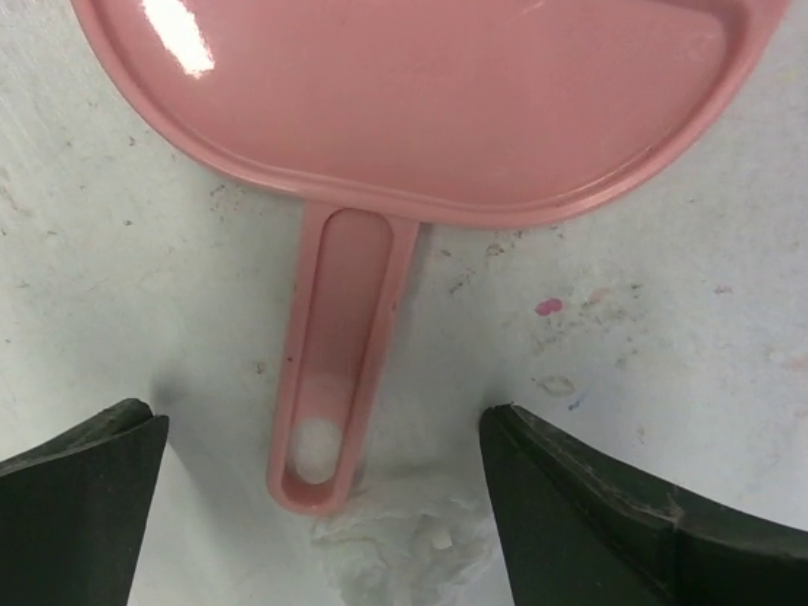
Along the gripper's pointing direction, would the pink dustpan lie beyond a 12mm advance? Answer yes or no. Yes
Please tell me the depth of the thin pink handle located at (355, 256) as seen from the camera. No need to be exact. Around 133mm
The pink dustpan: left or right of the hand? Right
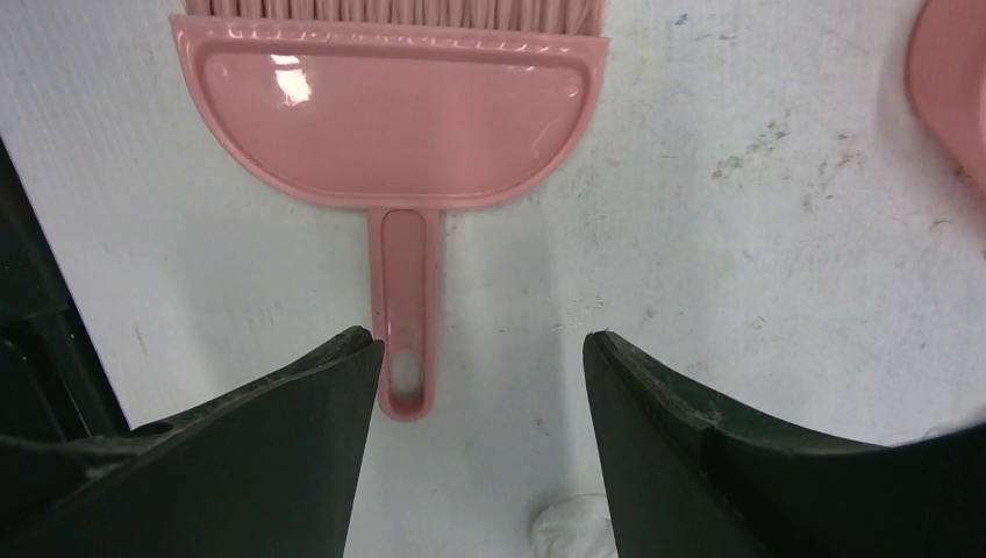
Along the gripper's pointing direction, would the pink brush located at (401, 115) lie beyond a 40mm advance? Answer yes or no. Yes
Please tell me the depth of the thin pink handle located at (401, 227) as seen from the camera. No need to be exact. Around 167mm
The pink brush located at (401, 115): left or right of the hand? Left
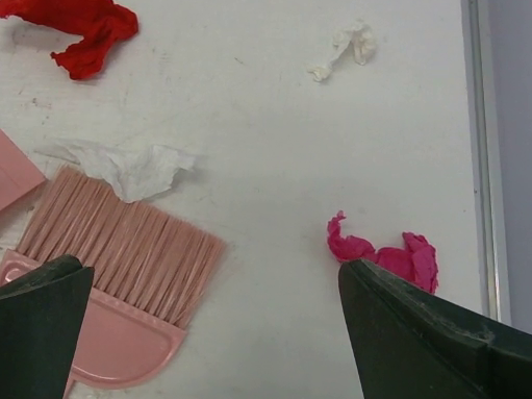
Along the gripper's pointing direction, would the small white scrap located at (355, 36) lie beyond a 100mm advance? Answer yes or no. Yes
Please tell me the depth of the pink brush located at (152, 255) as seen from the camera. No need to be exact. Around 290mm
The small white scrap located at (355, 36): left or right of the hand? Right
